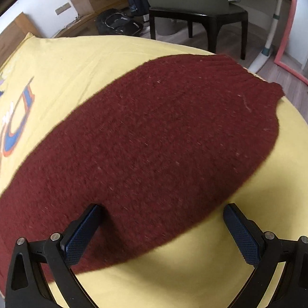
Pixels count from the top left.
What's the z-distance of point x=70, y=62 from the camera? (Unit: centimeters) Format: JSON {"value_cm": 22.5}
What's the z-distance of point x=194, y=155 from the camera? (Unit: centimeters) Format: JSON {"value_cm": 11.1}
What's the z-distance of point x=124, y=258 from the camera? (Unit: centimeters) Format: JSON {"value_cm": 9.8}
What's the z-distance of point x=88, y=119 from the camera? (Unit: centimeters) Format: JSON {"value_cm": 14.3}
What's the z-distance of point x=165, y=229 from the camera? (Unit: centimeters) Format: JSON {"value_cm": 9.9}
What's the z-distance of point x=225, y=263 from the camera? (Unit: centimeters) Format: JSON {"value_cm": 8.3}
